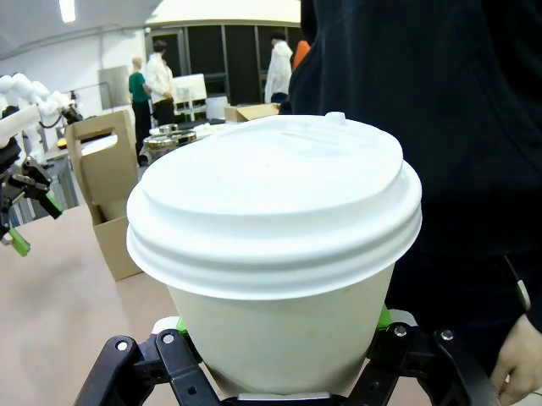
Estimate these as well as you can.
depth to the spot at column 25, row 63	3.93m
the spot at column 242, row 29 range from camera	6.02m
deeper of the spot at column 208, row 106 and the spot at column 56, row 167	the spot at column 208, row 106
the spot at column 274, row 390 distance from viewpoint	0.09m
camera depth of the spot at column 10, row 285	0.38m
